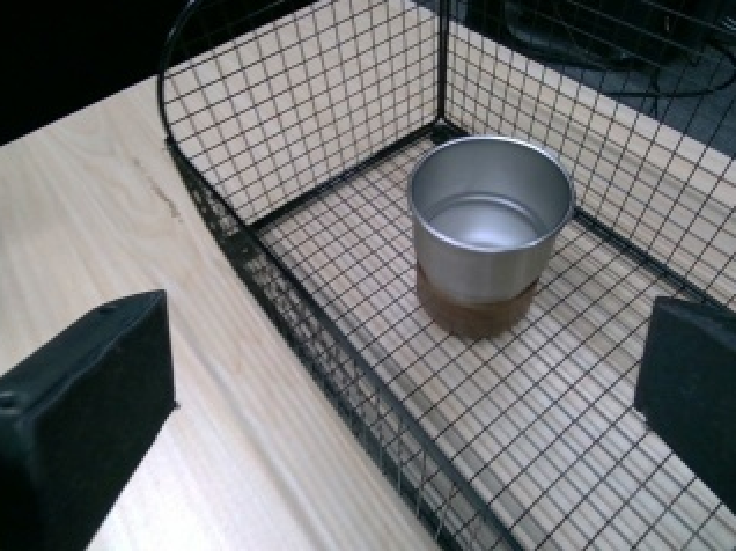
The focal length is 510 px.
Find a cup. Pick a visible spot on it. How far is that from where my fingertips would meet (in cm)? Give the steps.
Where the fingertips would meet: pixel (393, 302), depth ≈ 11.2 cm
Cup: pixel (491, 195), depth ≈ 29.2 cm
Forward = object depth - fingertip depth = 29.2 - 11.2 = 18.0 cm
Right of the fingertips ≈ 7.2 cm
Down from the fingertips ≈ -5.1 cm
Distance = √(forward² + right² + down²) = √(18.0² + 7.2² + (-5.1)²) = 20.0 cm
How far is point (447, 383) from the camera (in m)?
0.279
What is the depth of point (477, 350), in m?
0.289
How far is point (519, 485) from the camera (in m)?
0.244
